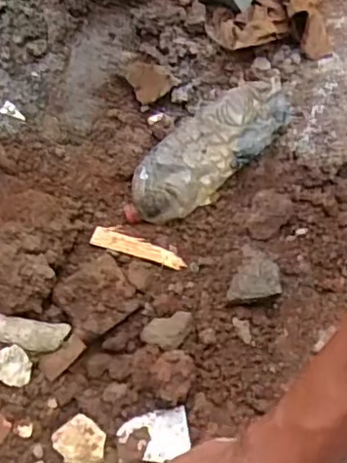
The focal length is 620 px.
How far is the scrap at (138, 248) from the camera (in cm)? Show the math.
Endpoints: (91, 236), (187, 266)
Real size ≈ 14.7 cm
Size in the image = sqrt((187 - 91)^2 + (266 - 236)^2) = 101 px
Distance from the camera = focal length * real size / size in the image = 620 * 14.7 / 101 = 90.2 cm
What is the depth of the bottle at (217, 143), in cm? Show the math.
Endpoints: (134, 218), (278, 81)
Real size ≈ 31.1 cm
Size in the image = sqrt((278 - 134)^2 + (218 - 81)^2) = 199 px
Distance from the camera = focal length * real size / size in the image = 620 * 31.1 / 199 = 96.9 cm
